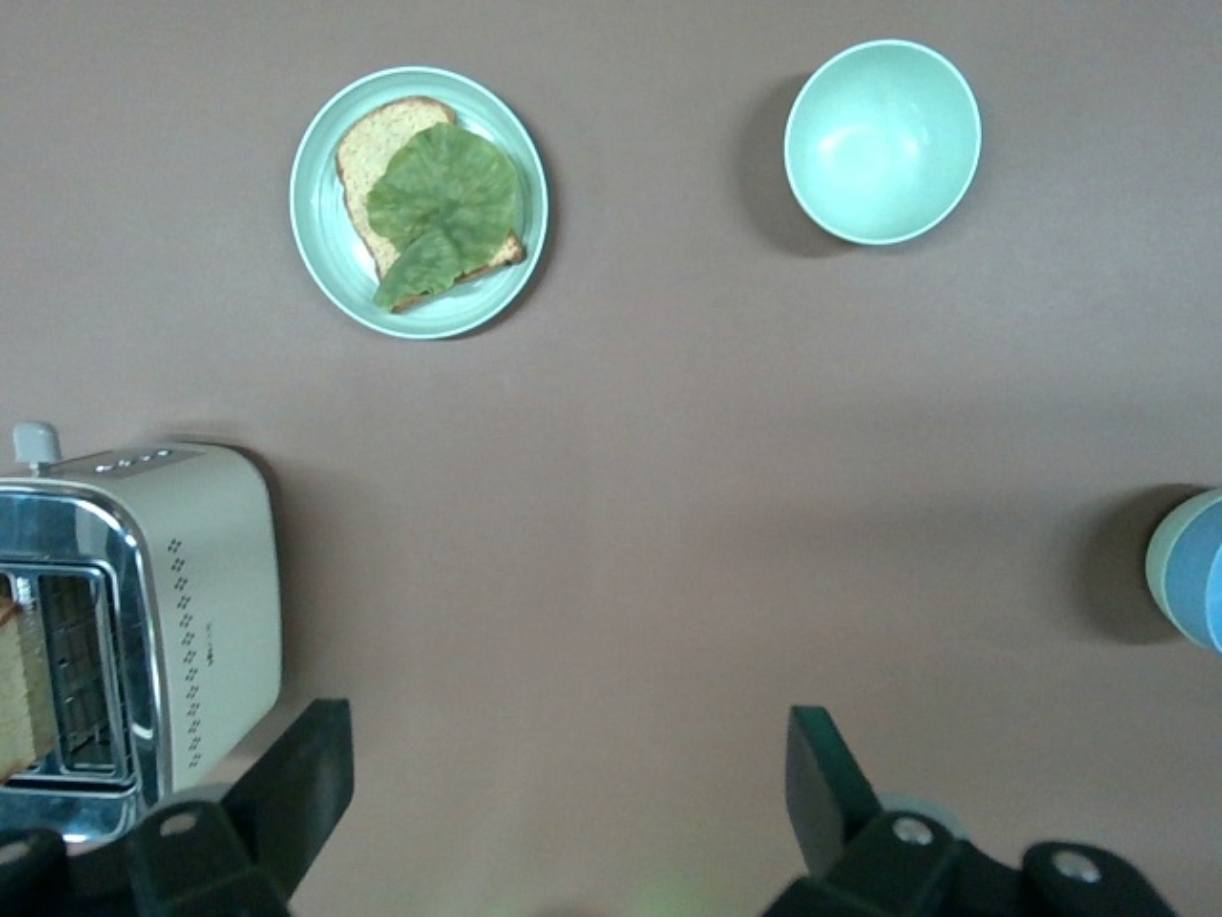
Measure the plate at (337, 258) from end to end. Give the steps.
True size ≈ 19.8 cm
Opposite edges: (419, 67), (419, 337)
Apparent size = 337 − 67 = 270 px
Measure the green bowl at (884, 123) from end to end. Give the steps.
True size ≈ 13.5 cm
Opposite edges: (883, 41), (883, 243)
Apparent size = 243 − 41 = 202 px
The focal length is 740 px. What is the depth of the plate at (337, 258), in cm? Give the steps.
Depth = focal length × true size / apparent size = 740 × 19.8 / 270 = 54.3 cm
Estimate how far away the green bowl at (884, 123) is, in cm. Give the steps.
Depth = focal length × true size / apparent size = 740 × 13.5 / 202 = 49.5 cm
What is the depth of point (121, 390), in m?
0.620
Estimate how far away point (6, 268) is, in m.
0.605
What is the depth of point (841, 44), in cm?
54.9
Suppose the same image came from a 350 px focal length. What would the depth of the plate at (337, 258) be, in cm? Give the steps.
Depth = focal length × true size / apparent size = 350 × 19.8 / 270 = 25.7 cm
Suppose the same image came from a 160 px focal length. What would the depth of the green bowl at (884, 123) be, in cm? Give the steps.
Depth = focal length × true size / apparent size = 160 × 13.5 / 202 = 10.7 cm
